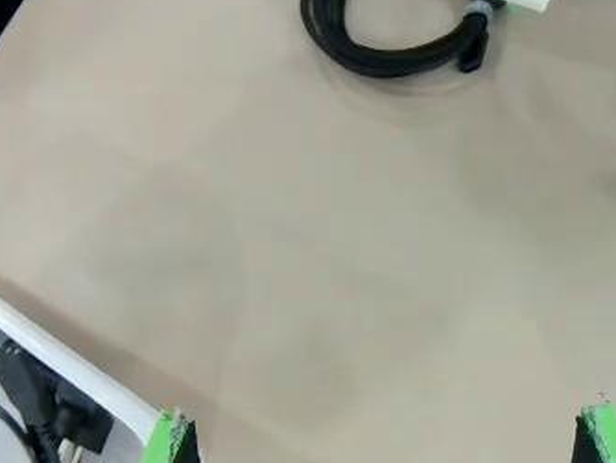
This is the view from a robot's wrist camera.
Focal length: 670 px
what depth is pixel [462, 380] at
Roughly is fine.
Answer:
39 centimeters
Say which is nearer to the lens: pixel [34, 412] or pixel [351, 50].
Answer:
pixel [34, 412]
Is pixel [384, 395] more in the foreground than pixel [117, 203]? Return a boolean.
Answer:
true
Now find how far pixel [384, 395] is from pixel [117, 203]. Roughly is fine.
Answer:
22 centimeters
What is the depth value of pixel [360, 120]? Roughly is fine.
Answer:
44 centimeters
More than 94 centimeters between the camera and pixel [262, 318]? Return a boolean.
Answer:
false
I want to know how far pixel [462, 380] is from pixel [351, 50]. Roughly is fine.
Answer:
23 centimeters
